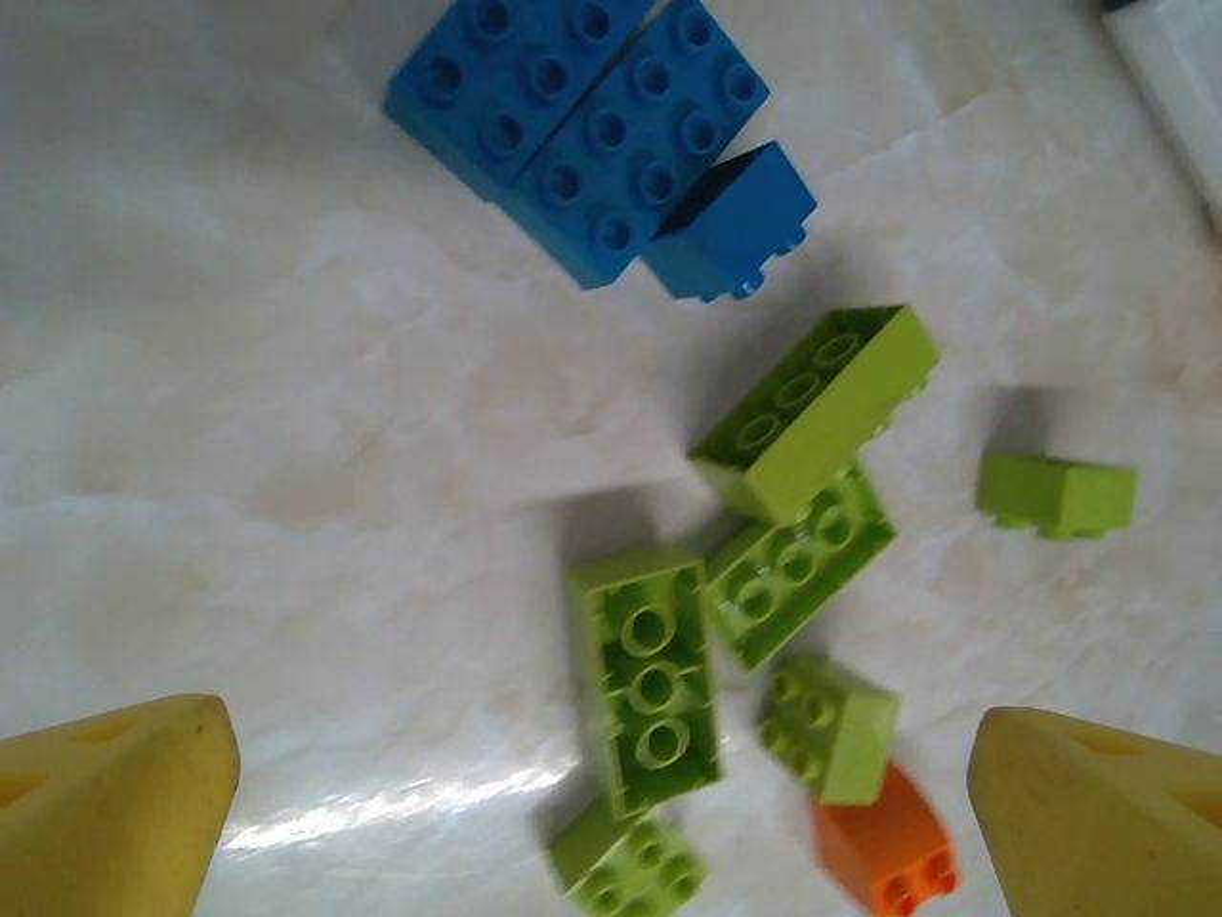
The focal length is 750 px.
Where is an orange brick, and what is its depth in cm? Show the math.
Position in the image: (888, 851)
Opposite edges: (826, 874), (940, 820)
Apparent size = sqrt((940 - 826)**2 + (874 - 820)**2) = 126 px
Actual size ~ 4.1 cm
Depth = focal length * actual size / apparent size = 750 * 4.1 / 126 = 24.4 cm
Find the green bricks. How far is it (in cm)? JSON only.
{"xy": [764, 574], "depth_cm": 21.4}
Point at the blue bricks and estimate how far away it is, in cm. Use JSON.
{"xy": [592, 125], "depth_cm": 16.5}
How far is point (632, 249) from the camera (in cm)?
17.4
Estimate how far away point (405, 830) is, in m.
0.197
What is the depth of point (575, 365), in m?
0.195
